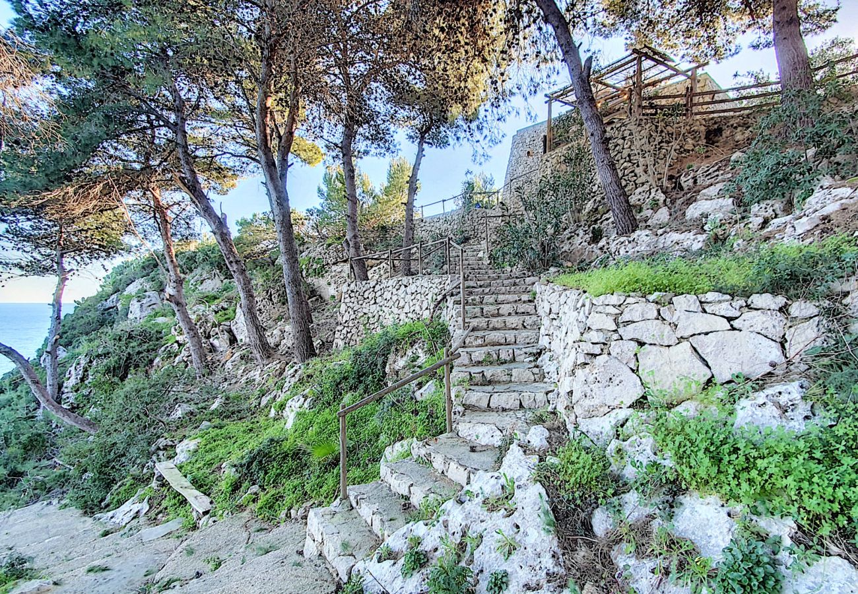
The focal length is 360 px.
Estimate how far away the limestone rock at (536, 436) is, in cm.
294.3
